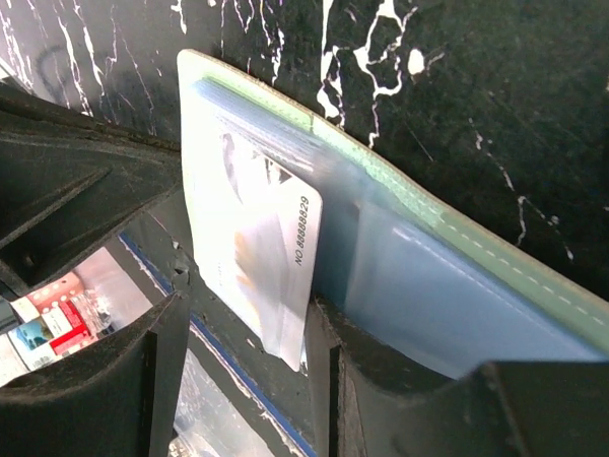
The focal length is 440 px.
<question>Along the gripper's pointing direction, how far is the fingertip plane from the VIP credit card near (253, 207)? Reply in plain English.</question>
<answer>The remaining forward travel before the fingers are even with the VIP credit card near (253, 207) is 0.6in.</answer>
